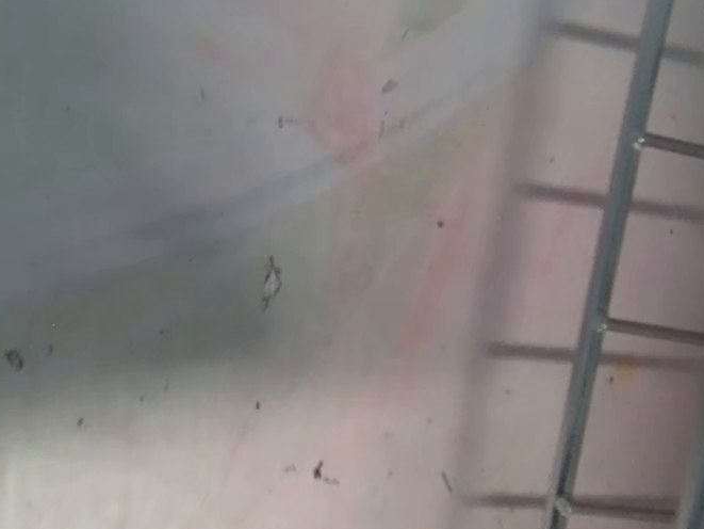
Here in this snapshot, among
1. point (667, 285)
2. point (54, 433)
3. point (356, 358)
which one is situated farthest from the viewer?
point (667, 285)

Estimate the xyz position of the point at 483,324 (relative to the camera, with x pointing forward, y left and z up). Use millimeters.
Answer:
(156, -25, -11)

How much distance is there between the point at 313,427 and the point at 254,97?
0.059 meters

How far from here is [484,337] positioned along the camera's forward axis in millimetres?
157

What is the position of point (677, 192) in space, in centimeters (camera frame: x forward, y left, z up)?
(17.6, -6.9, 1.5)

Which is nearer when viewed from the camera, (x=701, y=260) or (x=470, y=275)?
(x=470, y=275)

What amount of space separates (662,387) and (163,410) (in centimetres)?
11.5

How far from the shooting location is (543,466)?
167mm

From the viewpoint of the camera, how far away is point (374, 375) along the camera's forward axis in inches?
5.74

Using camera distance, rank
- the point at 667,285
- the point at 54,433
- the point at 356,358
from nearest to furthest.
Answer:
the point at 54,433
the point at 356,358
the point at 667,285

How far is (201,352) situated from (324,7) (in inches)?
2.49

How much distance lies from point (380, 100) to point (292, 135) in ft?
0.063

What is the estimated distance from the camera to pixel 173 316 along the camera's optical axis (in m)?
0.125

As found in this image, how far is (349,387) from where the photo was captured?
143mm

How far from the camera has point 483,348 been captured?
15.7 centimetres

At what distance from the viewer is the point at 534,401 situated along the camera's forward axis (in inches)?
6.46

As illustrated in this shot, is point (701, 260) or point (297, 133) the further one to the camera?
point (701, 260)

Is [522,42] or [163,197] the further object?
[522,42]

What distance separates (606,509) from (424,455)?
49 mm

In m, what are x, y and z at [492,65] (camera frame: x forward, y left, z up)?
(0.150, -0.026, 0.037)

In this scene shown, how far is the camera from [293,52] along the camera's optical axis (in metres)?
0.130

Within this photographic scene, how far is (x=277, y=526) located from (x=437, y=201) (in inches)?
2.62

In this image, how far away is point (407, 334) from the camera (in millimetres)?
148
